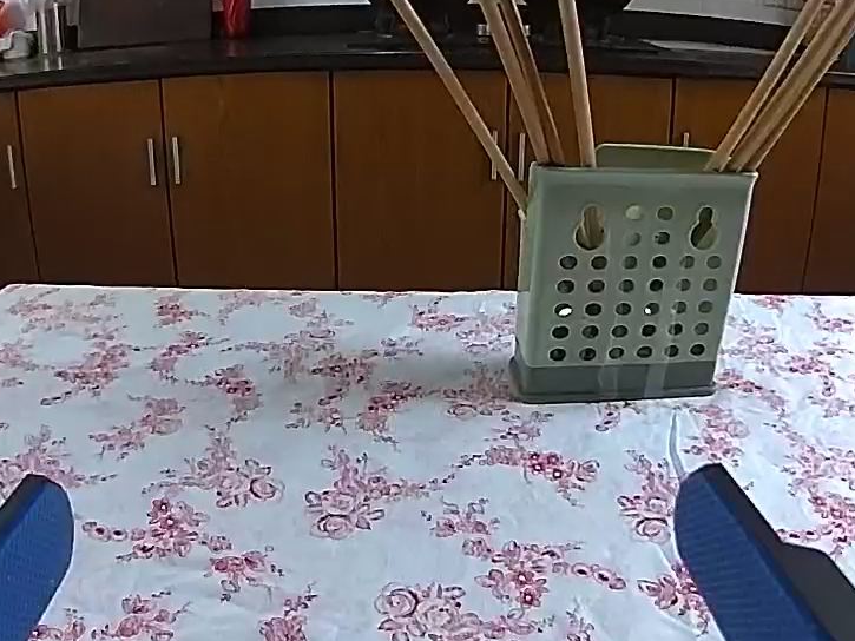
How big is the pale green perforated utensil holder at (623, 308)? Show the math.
Actual size: about 15.8 cm
Opposite edges: (620, 399), (644, 145)
Size in the image = sqrt((644 - 620)^2 + (399 - 145)^2) = 255 px
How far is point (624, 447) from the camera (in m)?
0.375
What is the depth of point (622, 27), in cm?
200.0
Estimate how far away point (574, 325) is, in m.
0.410
